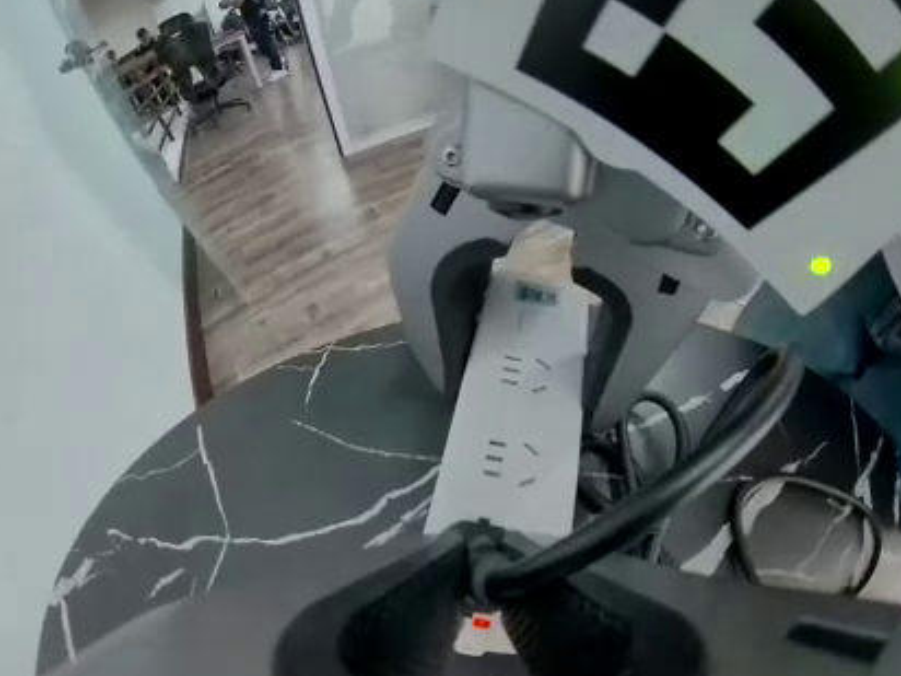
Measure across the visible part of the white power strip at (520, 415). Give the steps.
Real size ≈ 5.5 cm
Edge pixels: (458, 400), (581, 430)
Size in pixels = √((581 - 458)² + (430 - 400)²) = 127 px
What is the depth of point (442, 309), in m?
0.129
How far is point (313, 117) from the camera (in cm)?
203.9
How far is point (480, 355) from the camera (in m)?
0.152
